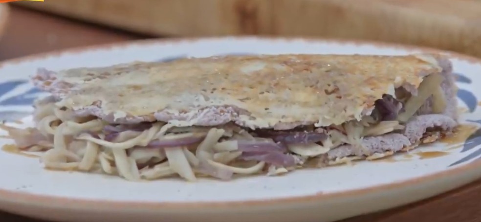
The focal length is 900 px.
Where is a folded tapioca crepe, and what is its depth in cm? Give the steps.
Position in the image: (238, 112)
Edges: (9, 129), (454, 102)
Size in the image = √((454 - 9)² + (129 - 102)²) = 446 px
True size ≈ 19.5 cm
Depth = focal length × true size / size in the image = 900 × 19.5 / 446 = 39.3 cm
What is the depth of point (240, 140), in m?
0.39
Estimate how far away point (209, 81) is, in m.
0.41
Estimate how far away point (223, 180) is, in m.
0.37
